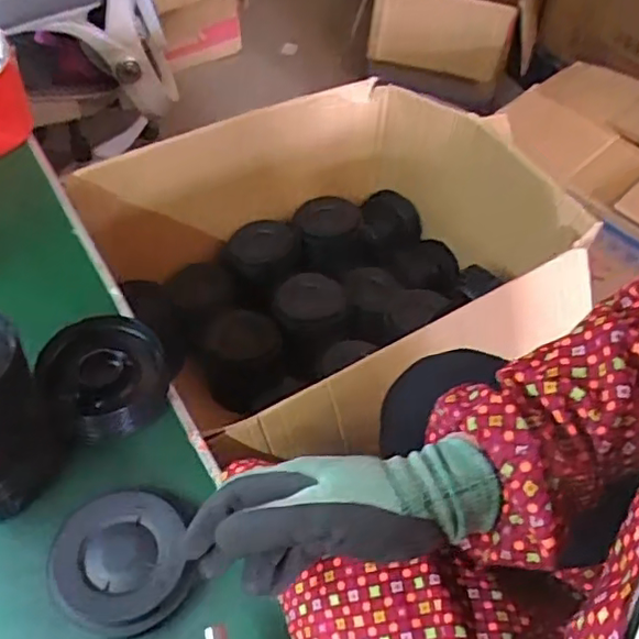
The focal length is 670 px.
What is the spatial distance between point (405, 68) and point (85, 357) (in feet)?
5.781

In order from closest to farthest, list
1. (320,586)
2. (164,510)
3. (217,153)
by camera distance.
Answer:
1. (320,586)
2. (164,510)
3. (217,153)

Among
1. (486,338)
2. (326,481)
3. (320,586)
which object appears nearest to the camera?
(326,481)

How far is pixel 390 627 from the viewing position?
43.5cm

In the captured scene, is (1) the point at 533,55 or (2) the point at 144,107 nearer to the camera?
(2) the point at 144,107

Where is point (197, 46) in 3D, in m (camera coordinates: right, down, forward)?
(-0.476, -1.061, 2.615)

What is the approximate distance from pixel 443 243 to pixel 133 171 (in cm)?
57.5

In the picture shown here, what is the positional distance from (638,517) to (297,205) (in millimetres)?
999

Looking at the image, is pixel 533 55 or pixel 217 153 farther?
pixel 533 55

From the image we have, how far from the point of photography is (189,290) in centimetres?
106.7

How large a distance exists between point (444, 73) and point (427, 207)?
114.7 cm

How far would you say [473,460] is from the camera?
372 mm

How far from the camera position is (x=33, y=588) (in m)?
0.545

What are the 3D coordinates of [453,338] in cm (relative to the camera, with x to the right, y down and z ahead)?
(16.3, 2.3, 81.5)

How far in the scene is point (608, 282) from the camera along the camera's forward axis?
63.79 inches

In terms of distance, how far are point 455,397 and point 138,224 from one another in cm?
81.9

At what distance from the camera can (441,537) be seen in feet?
1.215

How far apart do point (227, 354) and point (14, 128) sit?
0.440 m

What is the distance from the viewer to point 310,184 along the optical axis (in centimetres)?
124.0

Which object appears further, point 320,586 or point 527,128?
point 527,128

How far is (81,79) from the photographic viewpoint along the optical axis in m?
1.476

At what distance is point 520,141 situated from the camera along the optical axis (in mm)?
1577

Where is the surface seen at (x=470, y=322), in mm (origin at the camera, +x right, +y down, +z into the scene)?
(183, 4, 819)
